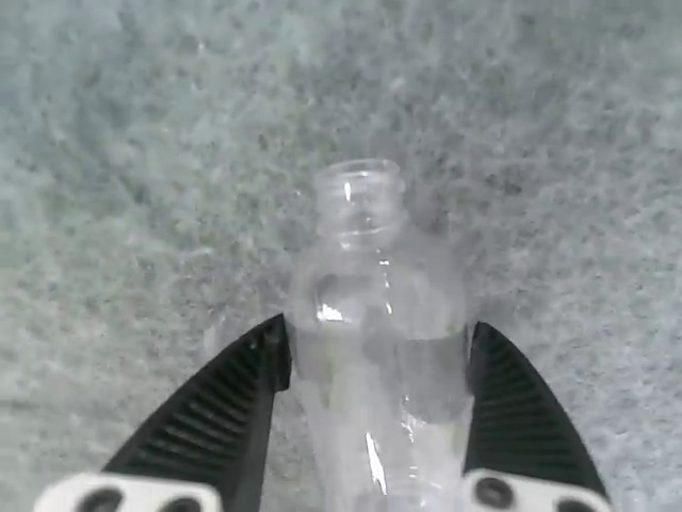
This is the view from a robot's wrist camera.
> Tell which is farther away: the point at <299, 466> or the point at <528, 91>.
point at <299, 466>
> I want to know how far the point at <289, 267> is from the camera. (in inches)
5.3
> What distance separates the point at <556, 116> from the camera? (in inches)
4.8
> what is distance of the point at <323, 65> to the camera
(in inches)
4.6
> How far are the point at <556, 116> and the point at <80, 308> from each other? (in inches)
5.6
